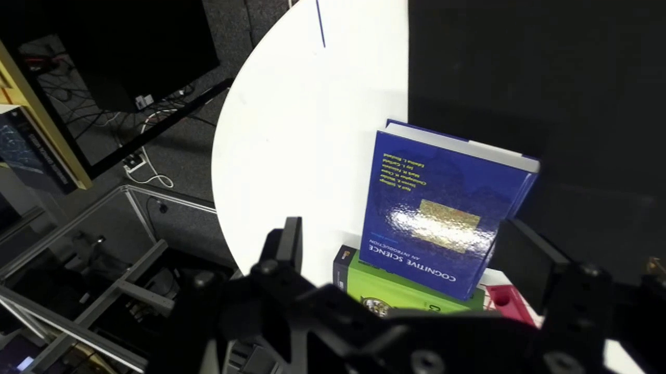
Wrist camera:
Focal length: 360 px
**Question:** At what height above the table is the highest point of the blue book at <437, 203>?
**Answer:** around 0.038 m

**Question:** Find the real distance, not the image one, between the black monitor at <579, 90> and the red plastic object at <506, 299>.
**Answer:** around 0.339 m

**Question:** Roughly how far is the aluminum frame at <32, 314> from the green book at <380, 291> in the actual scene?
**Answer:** around 2.158 m

